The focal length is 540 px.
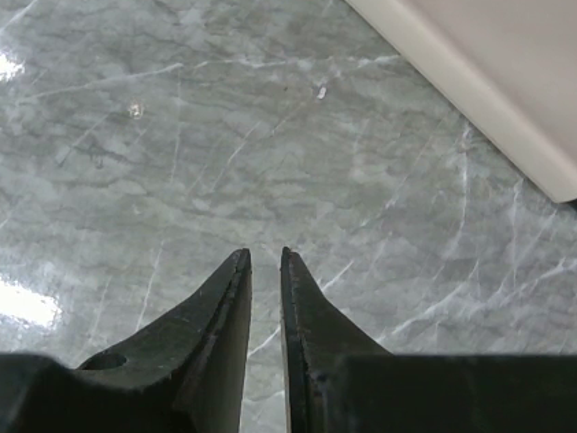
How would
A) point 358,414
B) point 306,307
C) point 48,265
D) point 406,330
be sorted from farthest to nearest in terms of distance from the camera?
point 406,330
point 48,265
point 306,307
point 358,414

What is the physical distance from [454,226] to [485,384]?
0.303 meters

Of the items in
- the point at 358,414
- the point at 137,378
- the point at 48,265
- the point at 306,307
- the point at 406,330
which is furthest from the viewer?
the point at 406,330

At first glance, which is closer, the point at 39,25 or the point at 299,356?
the point at 299,356

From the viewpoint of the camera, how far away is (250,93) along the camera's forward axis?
311 mm

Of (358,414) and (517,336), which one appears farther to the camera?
(517,336)

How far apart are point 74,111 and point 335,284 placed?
7.00 inches

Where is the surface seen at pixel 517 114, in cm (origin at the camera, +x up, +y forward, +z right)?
(5.8, 30.2, 12.9)

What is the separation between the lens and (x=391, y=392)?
0.108ft

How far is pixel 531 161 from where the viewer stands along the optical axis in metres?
0.312

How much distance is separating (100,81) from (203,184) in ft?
0.270

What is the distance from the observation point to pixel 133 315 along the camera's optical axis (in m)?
0.301

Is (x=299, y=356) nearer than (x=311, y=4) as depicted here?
Yes

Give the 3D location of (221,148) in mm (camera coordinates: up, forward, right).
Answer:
(39, 308, -39)

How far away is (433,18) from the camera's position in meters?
0.298

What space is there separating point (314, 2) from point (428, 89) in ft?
0.283

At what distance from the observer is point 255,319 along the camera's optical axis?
0.309 metres

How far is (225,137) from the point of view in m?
0.309

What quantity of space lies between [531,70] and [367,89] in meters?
0.093

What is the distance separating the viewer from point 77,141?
29.9 cm

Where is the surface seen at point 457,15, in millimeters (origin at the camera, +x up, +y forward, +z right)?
(113, 300, 95)

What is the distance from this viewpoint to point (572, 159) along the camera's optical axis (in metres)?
0.304

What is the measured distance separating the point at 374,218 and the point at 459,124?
0.078m
